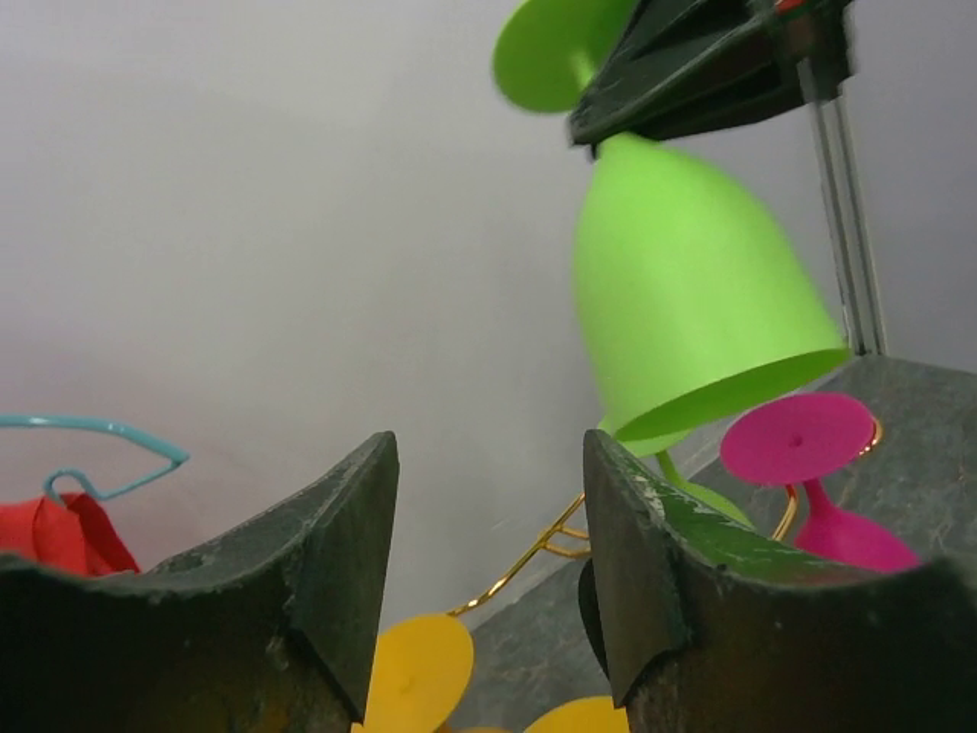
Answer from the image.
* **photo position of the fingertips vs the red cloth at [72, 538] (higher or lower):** higher
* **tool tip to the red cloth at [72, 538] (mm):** 344
